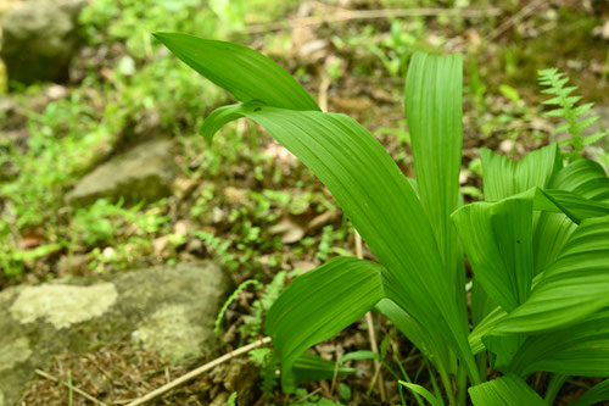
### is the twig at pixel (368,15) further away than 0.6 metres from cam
yep

